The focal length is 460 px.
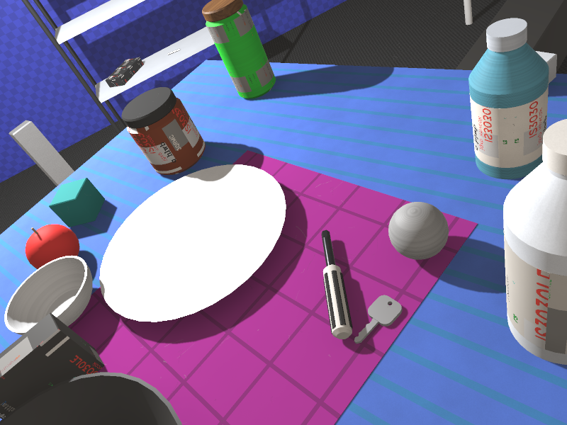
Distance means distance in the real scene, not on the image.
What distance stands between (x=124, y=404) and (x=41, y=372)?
8.9cm

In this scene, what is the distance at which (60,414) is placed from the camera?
40.3 centimetres

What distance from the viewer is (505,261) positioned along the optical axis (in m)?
0.298

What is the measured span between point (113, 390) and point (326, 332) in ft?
0.614

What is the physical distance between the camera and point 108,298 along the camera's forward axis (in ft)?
1.636

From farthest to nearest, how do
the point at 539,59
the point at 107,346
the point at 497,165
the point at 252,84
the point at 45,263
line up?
the point at 252,84 → the point at 45,263 → the point at 107,346 → the point at 497,165 → the point at 539,59

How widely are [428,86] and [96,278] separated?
0.484 metres

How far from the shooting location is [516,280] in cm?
28.9

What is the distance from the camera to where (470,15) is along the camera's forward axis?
1.940 meters

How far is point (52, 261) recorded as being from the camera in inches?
21.57

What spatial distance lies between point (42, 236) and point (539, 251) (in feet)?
1.747

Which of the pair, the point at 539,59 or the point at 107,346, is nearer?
the point at 539,59

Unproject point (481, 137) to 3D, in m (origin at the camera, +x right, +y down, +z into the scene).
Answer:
(0.186, -0.070, 0.432)

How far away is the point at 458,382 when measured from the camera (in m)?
0.332

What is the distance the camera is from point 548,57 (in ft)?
1.659

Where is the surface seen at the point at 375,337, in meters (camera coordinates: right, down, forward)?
(0.076, 0.103, 0.378)

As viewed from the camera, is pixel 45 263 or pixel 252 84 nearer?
pixel 45 263

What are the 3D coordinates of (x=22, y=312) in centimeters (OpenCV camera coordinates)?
(-29.8, 11.4, 52.6)

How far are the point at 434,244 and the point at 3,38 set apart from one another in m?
2.410

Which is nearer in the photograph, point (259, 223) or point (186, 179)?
point (259, 223)

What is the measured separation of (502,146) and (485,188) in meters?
0.046

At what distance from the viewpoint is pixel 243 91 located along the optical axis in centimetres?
73.2

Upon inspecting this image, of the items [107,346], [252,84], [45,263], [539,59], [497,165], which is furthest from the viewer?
[252,84]
